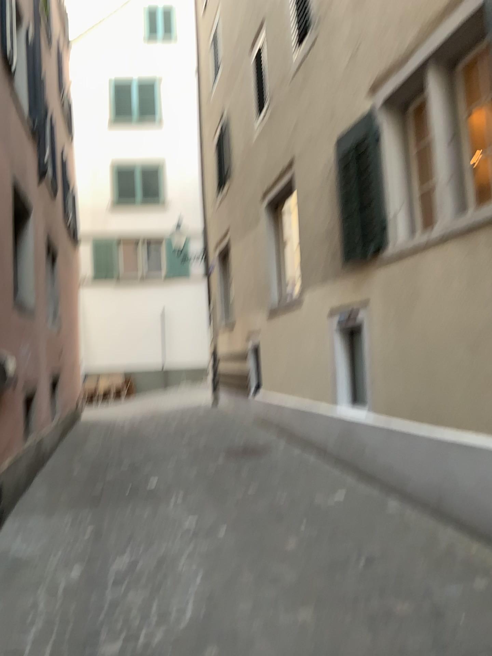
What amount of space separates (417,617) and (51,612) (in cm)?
204

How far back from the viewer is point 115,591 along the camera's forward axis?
3383 millimetres

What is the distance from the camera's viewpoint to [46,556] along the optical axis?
13.0ft

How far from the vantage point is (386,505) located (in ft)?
15.6

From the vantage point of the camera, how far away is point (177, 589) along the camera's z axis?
337 cm

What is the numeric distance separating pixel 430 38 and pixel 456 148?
2.86ft

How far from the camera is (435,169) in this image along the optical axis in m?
4.59

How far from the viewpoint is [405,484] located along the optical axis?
489 cm

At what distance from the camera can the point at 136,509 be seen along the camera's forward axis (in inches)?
195

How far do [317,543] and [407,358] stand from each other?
1.85 metres

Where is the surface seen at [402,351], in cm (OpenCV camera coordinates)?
(141, 23, 500)

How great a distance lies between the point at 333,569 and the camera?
138 inches

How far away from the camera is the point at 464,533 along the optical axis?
4.03 metres

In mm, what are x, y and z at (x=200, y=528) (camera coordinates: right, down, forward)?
(-379, 1621, 4418)

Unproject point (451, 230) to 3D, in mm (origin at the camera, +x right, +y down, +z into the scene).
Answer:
(1594, -746, 4297)
